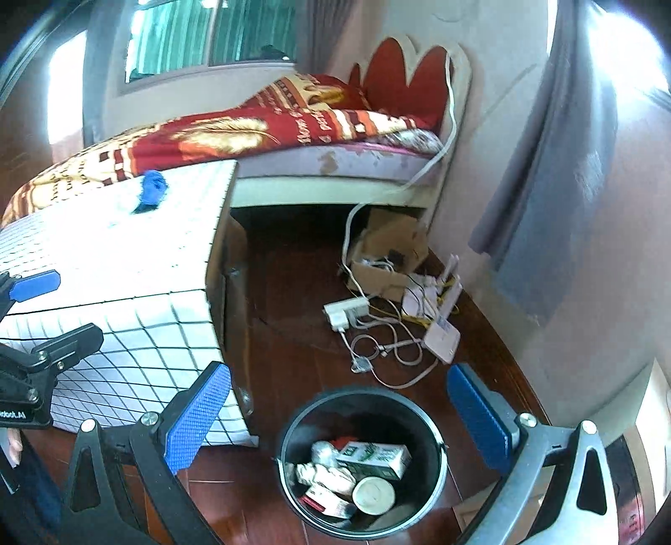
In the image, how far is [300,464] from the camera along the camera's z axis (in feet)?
1.294

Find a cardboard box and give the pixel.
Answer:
(386, 260)

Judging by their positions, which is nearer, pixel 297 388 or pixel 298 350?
pixel 297 388

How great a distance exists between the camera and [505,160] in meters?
0.592

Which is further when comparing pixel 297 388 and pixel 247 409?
pixel 297 388

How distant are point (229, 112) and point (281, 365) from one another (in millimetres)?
1075

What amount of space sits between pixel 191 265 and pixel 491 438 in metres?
0.283

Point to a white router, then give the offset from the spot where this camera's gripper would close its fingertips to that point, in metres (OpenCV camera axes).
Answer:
(440,338), offset (0.312, 0.110, 0.604)

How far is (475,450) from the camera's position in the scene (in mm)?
504

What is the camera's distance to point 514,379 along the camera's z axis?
0.625 metres

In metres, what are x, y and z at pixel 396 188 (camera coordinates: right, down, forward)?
(0.208, -0.363, 0.857)

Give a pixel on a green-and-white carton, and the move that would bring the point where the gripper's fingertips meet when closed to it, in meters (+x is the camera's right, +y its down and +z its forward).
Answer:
[375, 459], offset (0.061, 0.246, 0.229)

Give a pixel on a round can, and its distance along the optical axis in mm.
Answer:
(373, 497), 323 mm

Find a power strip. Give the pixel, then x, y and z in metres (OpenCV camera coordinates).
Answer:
(346,312), at (0.024, 0.068, 0.764)

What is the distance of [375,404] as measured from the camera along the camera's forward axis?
0.389 metres

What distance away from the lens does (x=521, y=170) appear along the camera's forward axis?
42.0 cm

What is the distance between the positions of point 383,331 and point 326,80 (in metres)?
1.517

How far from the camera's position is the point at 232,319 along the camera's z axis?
636 millimetres

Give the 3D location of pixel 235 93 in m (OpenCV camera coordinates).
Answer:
(-0.803, -1.533, 1.452)

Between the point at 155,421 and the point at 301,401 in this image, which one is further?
the point at 301,401

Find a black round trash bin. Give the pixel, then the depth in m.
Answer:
[436, 445], 0.312 m

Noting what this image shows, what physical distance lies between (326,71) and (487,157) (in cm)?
166.1

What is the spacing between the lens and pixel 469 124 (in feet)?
2.252
